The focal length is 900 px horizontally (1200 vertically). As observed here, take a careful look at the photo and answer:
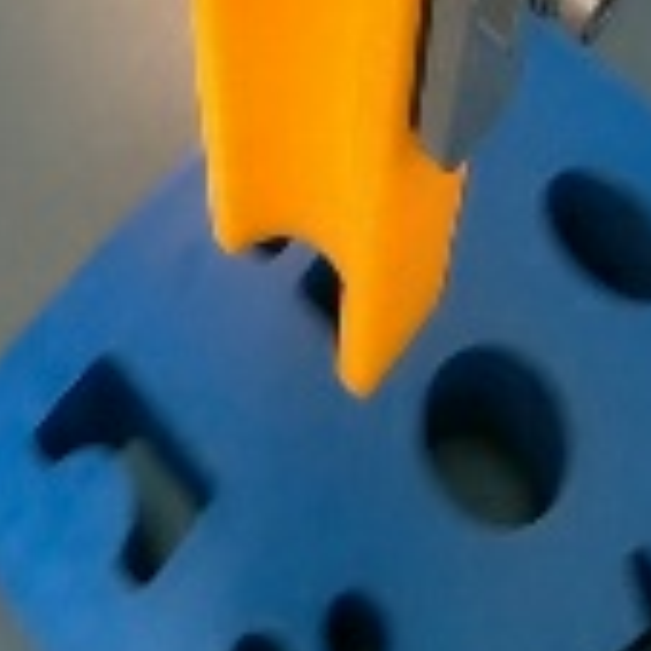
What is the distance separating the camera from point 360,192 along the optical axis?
146 millimetres

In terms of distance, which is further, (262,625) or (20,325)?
(20,325)

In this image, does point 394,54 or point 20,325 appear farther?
point 20,325

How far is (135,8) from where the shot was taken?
1.276ft

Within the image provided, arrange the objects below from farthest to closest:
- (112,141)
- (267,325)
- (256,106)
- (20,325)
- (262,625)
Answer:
(112,141), (20,325), (267,325), (262,625), (256,106)

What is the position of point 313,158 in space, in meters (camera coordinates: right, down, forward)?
(-0.002, -0.025, 0.177)

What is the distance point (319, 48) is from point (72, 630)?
147 millimetres

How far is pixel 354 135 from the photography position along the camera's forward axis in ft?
0.45

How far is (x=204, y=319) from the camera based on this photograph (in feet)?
0.91

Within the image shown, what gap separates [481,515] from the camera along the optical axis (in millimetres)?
302

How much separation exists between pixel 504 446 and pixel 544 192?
6.5 centimetres

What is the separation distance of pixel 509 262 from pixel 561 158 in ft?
0.12

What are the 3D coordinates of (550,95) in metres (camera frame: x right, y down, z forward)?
(0.077, -0.060, 0.309)

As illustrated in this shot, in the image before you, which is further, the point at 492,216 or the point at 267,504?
the point at 492,216

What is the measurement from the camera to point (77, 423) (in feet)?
0.92

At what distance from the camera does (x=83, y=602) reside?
246mm

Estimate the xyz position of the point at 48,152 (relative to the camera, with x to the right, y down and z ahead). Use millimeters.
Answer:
(-113, -53, 360)

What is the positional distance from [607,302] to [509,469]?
0.182ft

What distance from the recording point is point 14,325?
332 millimetres

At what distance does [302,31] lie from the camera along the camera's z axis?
15.5cm

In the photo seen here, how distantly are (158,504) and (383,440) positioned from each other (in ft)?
0.26

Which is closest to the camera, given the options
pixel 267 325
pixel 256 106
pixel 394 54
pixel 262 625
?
pixel 394 54

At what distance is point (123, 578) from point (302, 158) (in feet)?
0.39
